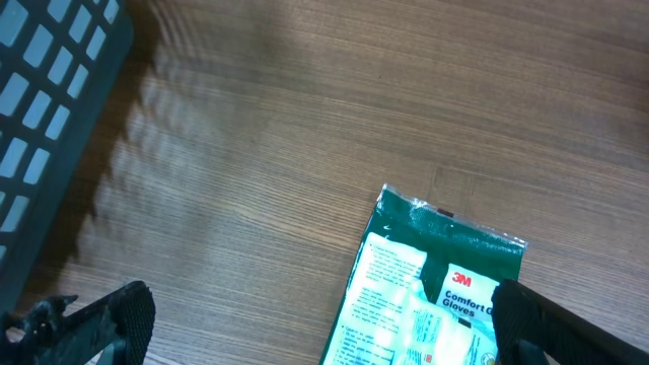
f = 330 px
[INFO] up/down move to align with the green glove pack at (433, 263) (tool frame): down: 108 millimetres
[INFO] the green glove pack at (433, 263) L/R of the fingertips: right
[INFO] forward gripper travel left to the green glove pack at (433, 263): 146 millimetres
